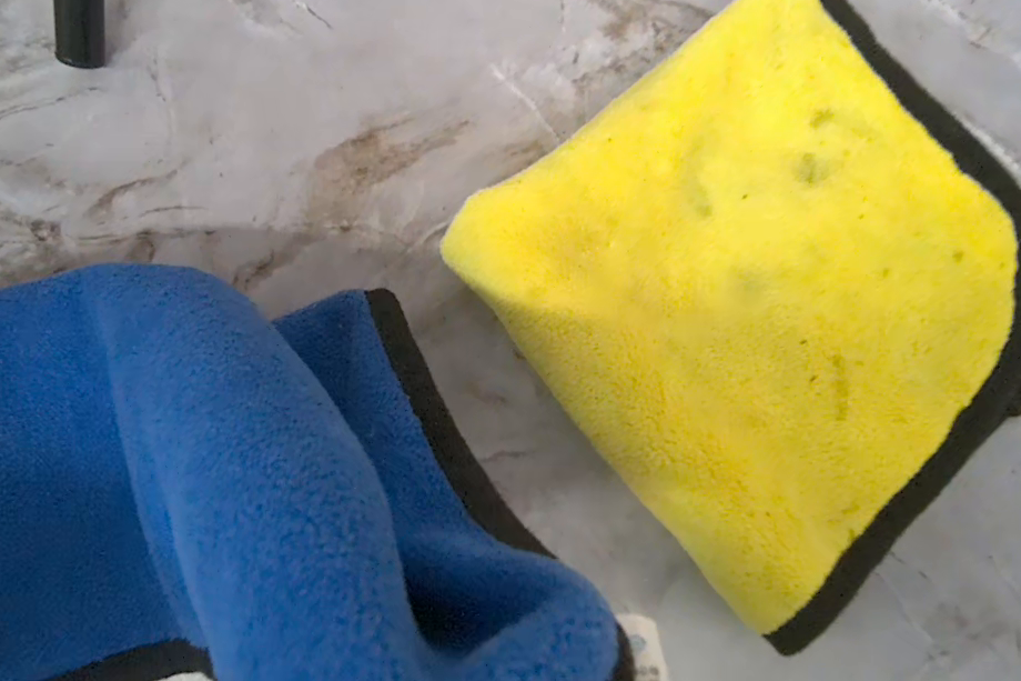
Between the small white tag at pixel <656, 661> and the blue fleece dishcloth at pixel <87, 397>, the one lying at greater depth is the small white tag.
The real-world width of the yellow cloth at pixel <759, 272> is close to 14.5 centimeters.
